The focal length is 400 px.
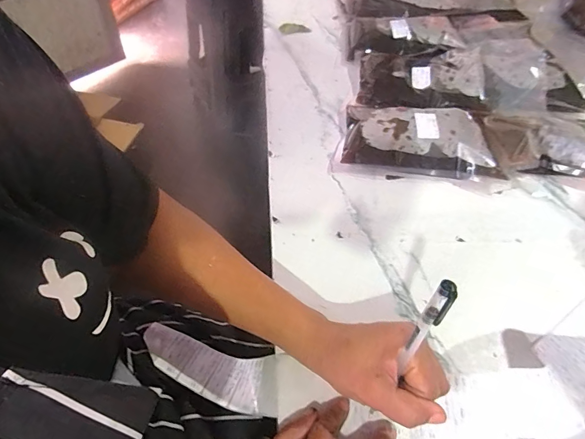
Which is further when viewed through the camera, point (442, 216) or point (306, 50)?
point (306, 50)

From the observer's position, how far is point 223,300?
334mm

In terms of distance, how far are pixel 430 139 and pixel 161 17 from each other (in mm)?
2111

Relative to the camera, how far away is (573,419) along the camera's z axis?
1.017ft

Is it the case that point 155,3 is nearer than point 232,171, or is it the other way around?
point 232,171

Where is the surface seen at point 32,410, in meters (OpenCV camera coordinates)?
(-0.109, 0.080, 0.157)

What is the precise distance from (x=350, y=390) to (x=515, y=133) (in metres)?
0.408

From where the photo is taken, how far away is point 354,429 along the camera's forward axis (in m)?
0.334

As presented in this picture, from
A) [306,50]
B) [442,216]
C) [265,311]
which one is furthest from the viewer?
[306,50]

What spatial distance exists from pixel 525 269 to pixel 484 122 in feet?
0.699

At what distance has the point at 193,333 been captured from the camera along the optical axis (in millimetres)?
410

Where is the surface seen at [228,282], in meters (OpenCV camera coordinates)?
(-0.056, 0.054, 0.337)

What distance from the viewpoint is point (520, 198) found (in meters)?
0.507

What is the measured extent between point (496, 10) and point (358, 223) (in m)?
0.547

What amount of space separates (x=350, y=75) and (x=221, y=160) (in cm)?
115.7

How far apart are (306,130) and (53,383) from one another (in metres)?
0.463

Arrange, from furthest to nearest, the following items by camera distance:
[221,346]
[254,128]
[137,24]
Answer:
1. [137,24]
2. [254,128]
3. [221,346]

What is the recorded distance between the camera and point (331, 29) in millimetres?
746

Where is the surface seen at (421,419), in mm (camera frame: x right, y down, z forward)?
(90, 140, 289)

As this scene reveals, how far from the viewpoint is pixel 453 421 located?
0.323 metres

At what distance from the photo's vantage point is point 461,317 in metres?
0.405

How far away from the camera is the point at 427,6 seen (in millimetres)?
754

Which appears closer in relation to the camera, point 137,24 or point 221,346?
point 221,346
